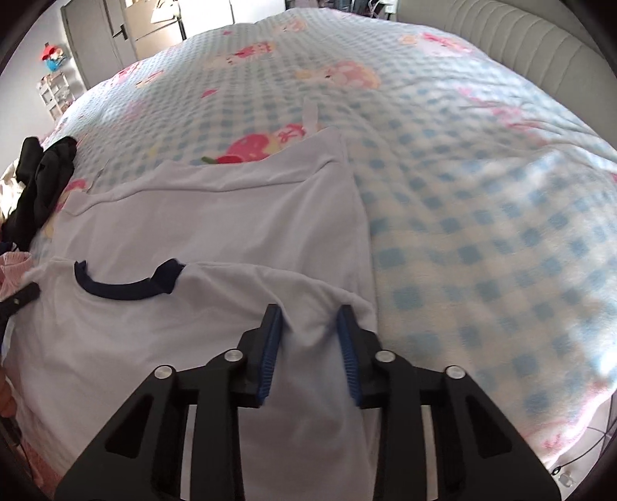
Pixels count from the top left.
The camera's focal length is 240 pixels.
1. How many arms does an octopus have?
Eight
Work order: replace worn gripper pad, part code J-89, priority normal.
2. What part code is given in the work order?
J-89
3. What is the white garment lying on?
The white garment is lying on a bed.
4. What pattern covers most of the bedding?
Blue and white checks
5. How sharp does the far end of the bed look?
Slightly soft
6. Which is further into the scene, the bed @ 482,231 or the white shirt @ 216,216?
white shirt
7. Say which is nearer to the lens: the spot at 331,370 or the spot at 230,173.
spot at 331,370
8. The navy collar @ 127,287 further away than the spot at 222,62?
no
